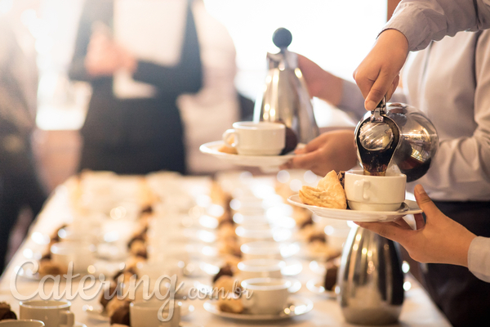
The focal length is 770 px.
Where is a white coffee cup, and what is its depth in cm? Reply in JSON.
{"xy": [256, 138], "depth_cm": 126.7}
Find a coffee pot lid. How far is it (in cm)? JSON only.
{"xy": [283, 53], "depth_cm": 138.2}
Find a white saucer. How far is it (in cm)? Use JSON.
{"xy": [358, 212], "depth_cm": 100.1}
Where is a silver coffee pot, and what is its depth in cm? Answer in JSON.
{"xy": [286, 92], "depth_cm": 136.2}
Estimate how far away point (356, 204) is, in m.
1.03
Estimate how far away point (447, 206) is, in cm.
146.8
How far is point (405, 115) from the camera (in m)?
1.13
